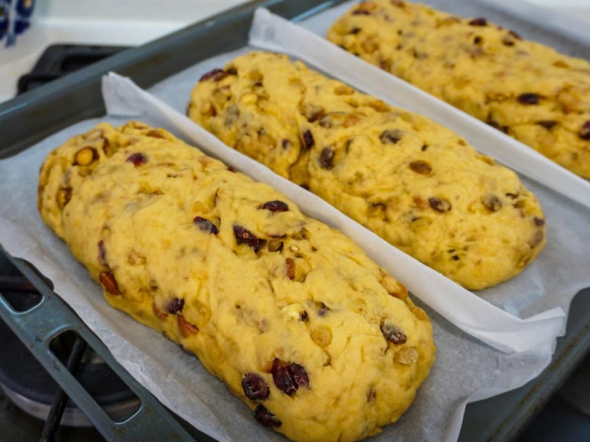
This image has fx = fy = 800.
How much does the dough loaf with dried fruit at x=377, y=166 measure along its longest side (millimetres)?
244

Give me the range from the camera to the dough loaf with dried fruit at x=377, y=166. [millimetres]
514

Any idea how far the dough loaf with dried fruit at x=377, y=166 is from the stove burner at x=40, y=382 (millimetres)?
246

Depth estimate for the stove burner at x=40, y=382, please. [millimetres]
475

